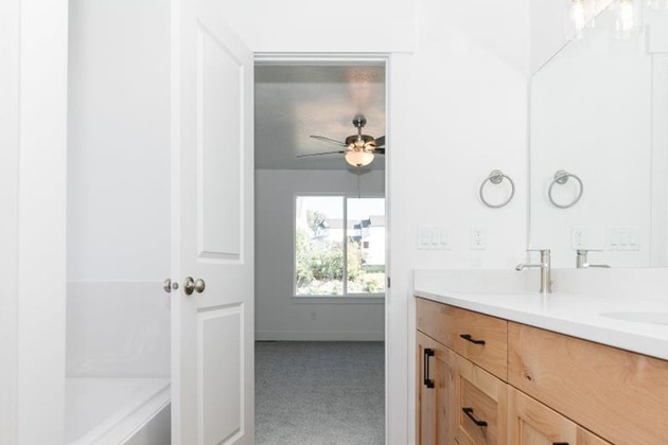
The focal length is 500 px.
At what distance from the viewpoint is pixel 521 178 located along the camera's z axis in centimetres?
243

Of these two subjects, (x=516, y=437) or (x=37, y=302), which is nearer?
(x=37, y=302)

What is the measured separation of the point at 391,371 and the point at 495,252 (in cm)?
74

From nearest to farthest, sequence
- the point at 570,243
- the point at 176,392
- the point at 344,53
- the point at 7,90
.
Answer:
the point at 7,90 < the point at 176,392 < the point at 570,243 < the point at 344,53

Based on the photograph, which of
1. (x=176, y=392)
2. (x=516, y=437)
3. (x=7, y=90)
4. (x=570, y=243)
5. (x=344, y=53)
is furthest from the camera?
(x=344, y=53)

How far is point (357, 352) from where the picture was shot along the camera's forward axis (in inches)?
229

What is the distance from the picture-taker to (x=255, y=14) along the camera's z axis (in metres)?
2.46

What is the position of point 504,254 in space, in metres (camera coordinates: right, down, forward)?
(0.80, 0.16, 2.39)

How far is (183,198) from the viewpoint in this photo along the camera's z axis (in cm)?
166

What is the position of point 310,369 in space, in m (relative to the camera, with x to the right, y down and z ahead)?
(-0.23, 1.41, 4.64)

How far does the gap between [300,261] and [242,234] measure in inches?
189

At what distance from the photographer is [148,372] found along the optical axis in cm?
222

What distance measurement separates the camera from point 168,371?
7.32 ft

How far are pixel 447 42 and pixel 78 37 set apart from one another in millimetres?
1738

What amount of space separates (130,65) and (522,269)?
2.05 meters

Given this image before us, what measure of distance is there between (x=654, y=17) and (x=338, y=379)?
3.34 meters

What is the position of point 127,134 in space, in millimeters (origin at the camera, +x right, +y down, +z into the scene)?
(-977, -409, 2387)

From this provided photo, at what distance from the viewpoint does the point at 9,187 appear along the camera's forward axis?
75 centimetres

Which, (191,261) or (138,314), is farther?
(138,314)

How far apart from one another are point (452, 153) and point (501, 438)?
4.98ft

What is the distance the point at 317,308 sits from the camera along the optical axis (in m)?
6.84

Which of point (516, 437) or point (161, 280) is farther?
point (161, 280)

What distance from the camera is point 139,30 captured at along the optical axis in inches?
96.2
